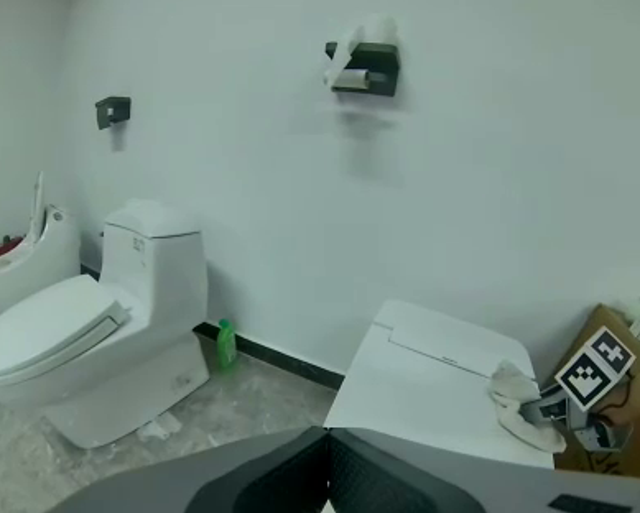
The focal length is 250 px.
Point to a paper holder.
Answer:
[367, 63]

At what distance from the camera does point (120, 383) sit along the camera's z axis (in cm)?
57.6

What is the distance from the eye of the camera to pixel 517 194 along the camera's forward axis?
544 millimetres

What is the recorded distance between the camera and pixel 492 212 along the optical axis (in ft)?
1.905

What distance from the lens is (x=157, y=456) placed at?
540 mm

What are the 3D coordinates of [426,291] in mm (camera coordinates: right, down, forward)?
(318, 99, 698)

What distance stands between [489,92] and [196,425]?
131.4 centimetres

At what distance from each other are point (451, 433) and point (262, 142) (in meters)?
0.875

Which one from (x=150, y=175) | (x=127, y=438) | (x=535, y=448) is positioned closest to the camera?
(x=535, y=448)

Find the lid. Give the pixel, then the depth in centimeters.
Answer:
[425,382], 38.1 centimeters

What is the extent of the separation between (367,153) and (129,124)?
1125 millimetres

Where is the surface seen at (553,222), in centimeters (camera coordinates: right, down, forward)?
(61.3, -11.5, 51.8)

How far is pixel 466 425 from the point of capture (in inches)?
11.73

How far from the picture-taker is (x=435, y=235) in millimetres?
654

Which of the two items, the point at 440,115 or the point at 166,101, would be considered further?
the point at 166,101

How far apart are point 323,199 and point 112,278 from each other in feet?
2.487

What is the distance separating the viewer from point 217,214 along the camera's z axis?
907mm

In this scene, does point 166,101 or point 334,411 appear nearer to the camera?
point 334,411

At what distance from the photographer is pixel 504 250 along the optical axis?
0.589 metres
